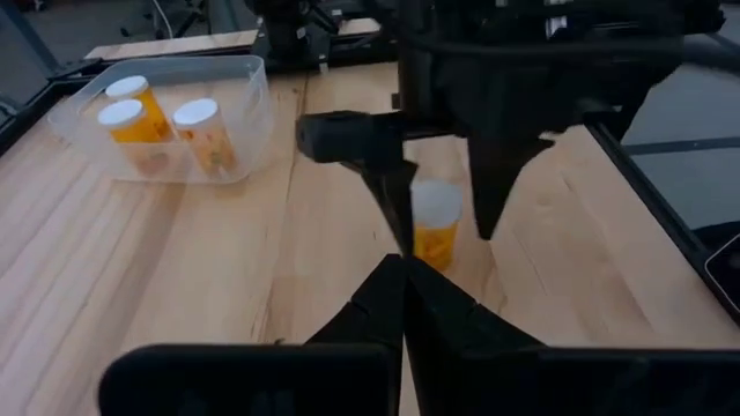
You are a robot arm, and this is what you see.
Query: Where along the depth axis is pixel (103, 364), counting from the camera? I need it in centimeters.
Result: 28.0 centimeters from the camera.
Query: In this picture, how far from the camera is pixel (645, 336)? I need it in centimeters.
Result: It's 26.6 centimeters away.
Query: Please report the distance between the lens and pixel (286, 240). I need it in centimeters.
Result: Roughly 35.1 centimeters from the viewpoint.
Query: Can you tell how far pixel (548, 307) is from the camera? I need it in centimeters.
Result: I'd estimate 28.7 centimeters.
